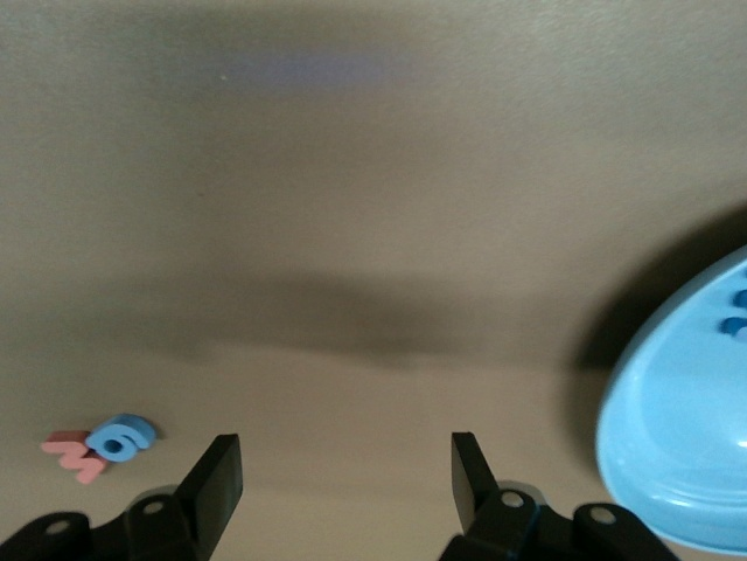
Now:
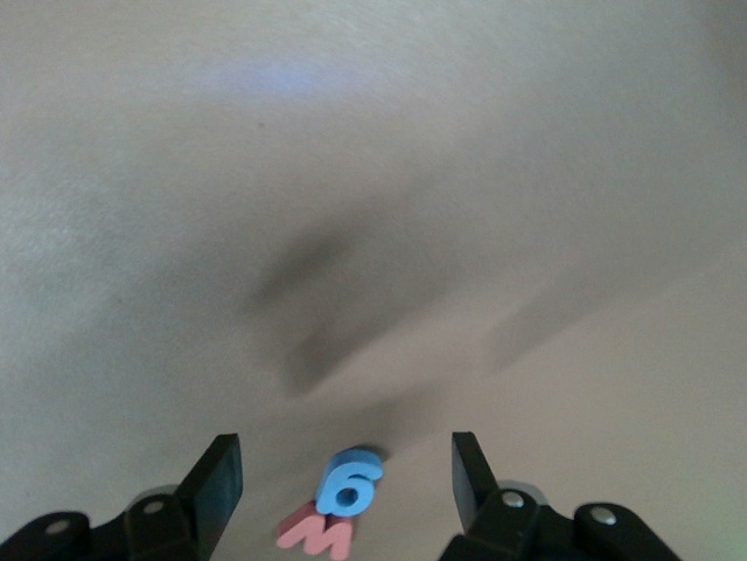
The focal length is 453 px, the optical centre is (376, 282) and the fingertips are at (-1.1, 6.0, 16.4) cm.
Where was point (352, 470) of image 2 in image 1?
[127, 432]
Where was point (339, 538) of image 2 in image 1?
[90, 467]
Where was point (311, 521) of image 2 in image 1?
[76, 446]
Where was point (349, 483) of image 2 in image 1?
[120, 439]
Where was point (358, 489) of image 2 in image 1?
[124, 446]
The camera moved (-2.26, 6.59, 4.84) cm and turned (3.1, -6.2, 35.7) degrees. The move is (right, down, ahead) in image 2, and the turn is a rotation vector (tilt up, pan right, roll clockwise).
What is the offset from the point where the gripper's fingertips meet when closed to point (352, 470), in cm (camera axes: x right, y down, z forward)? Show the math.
Same point in image 1: (127, 432)
Lens distortion: small
Without the rotation = (127, 432) rotated by (-3.1, 6.2, -35.7) degrees = (316, 554)
Shift in y = 554 - 470 = 84 px
Pixels from centre = 554 - 282 = 272 px
Depth = (focal length · move down - pixels from centre · move ahead) / shift = (453 · 6.59 - 272 · 4.84) / 84 = (2985.27 - 1316.48) / 84 = 1668.79 / 84 = 19.9 cm
Right of the camera = (x - centre x) · depth / focal length = (352 - 376) · 19.9 / 453 = -1.1 cm
Down from the camera = (y - centre y) · depth / focal length = (470 - 282) · 19.9 / 453 = 8.3 cm
Offset = (right, down, depth) - fingertips = (-1.1, 8.3, 19.9) - (-1.1, 6.0, 16.4) = (0.0, 2.3, 3.5) cm
Would the fingertips close on that exact spot? no
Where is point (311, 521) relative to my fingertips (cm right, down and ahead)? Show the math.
Same point in image 1: (76, 446)
Lens distortion: small
Without the rotation = (76, 446) rotated by (-3.1, 6.2, -35.7) degrees = (284, 593)
Shift in y = 593 - 521 = 72 px
Pixels from centre = 593 - 282 = 311 px
Depth = (focal length · move down - pixels from centre · move ahead) / shift = (453 · 6.59 - 311 · 4.84) / 72 = (2985.27 - 1505.24) / 72 = 1480.03 / 72 = 20.6 cm
Right of the camera = (x - centre x) · depth / focal length = (311 - 376) · 20.6 / 453 = -3.0 cm
Down from the camera = (y - centre y) · depth / focal length = (521 - 282) · 20.6 / 453 = 10.9 cm
Offset = (right, down, depth) - fingertips = (-3.0, 10.9, 20.6) - (-1.1, 6.0, 16.4) = (-1.9, 4.9, 4.2) cm
Would the fingertips close on that exact spot? no
